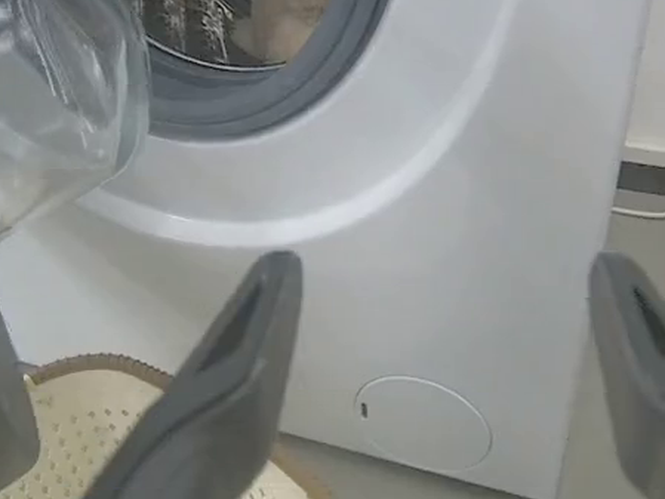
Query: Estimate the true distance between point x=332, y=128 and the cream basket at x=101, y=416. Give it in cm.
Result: 31.1 centimeters
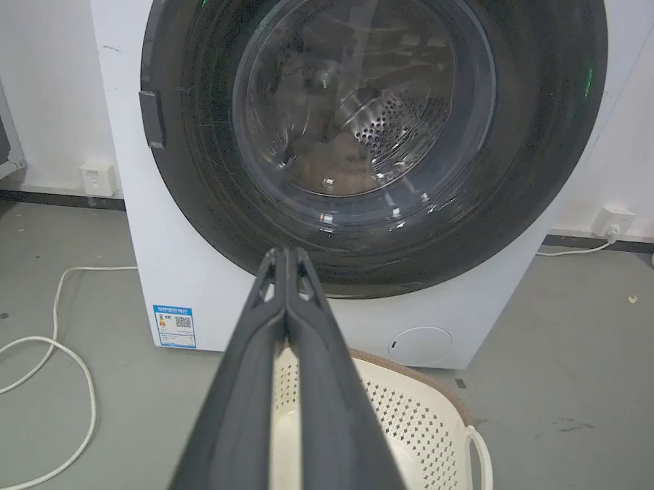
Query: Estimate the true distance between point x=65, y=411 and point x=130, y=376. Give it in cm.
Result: 11.2 centimeters
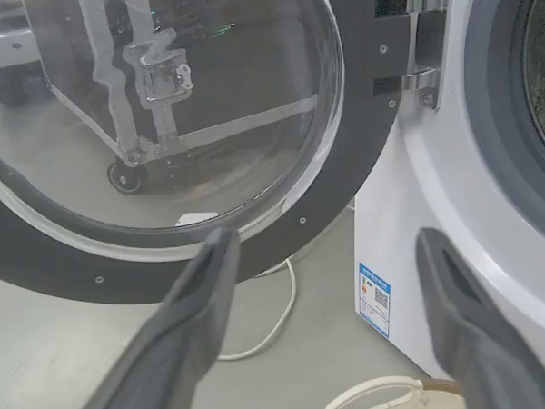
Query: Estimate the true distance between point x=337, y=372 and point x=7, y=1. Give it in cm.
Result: 60.4 centimeters
